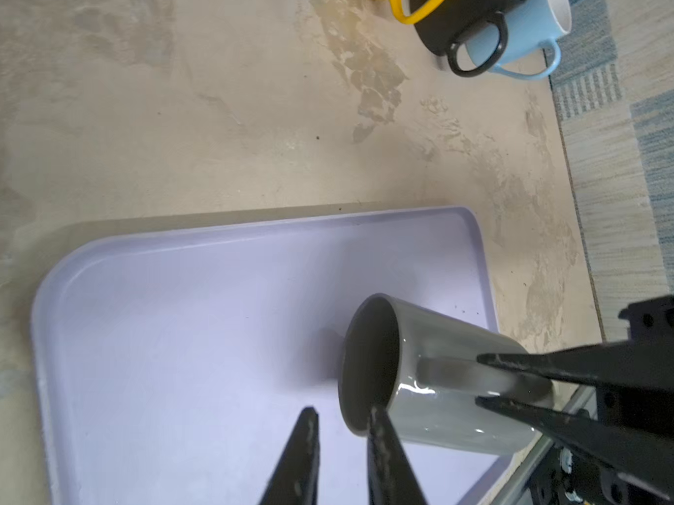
closer to viewer the surface at x=277, y=489 vs the surface at x=404, y=351: the surface at x=277, y=489
closer to viewer the surface at x=570, y=419 vs the surface at x=118, y=370: the surface at x=570, y=419
sensor-to-surface at x=73, y=332 distance: 16.6 centimeters
estimated depth of the surface at x=32, y=178: 16.5 centimeters
measured distance the surface at x=277, y=489 to the surface at x=404, y=351: 12.2 centimeters
the surface at x=28, y=233 distance from viewpoint: 16.2 centimeters
